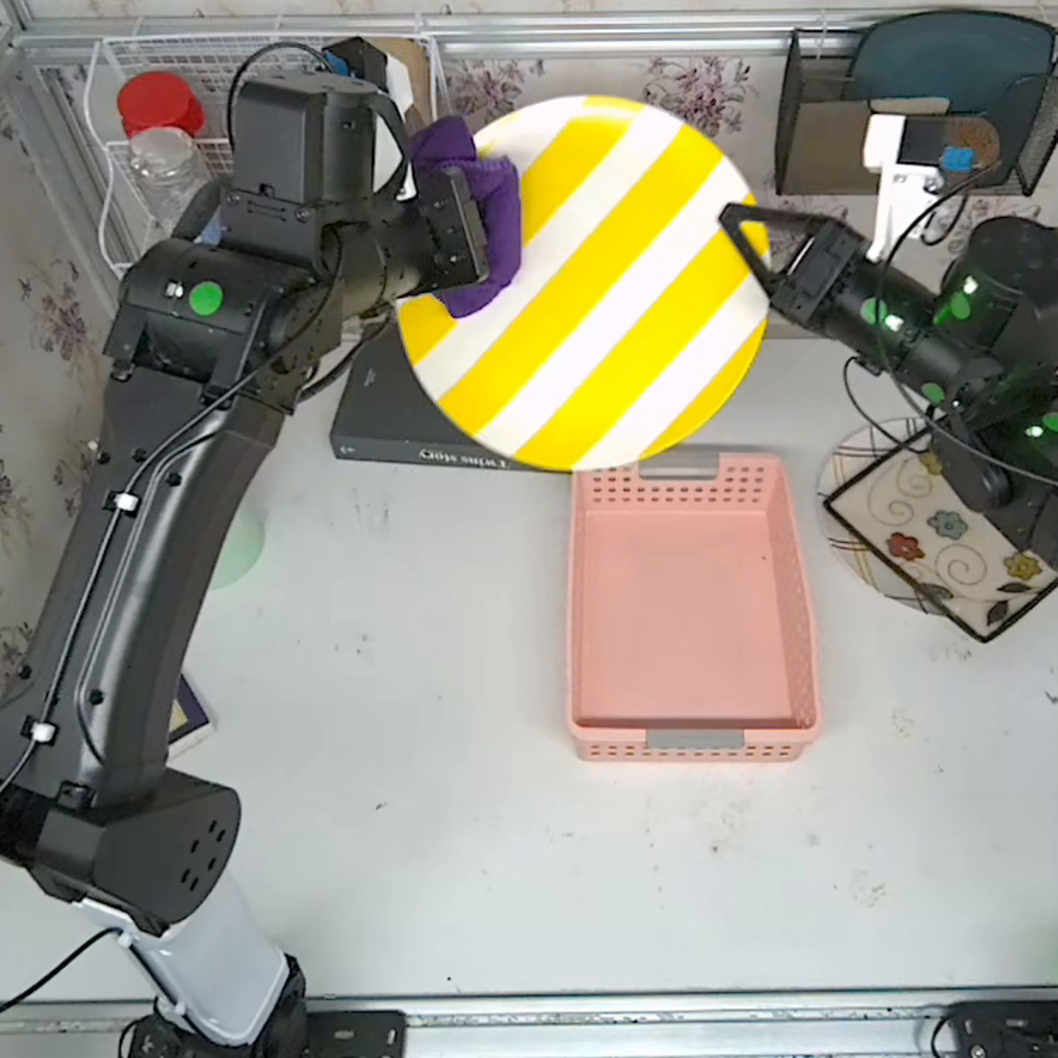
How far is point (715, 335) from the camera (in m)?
0.678
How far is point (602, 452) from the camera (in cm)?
67.7
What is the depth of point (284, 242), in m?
0.485
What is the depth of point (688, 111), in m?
1.070
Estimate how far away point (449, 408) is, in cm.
68.9
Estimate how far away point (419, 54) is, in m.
0.942
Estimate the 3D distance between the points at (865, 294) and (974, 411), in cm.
9.6
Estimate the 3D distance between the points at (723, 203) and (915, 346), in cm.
16.3
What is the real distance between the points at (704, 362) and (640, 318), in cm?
5.1
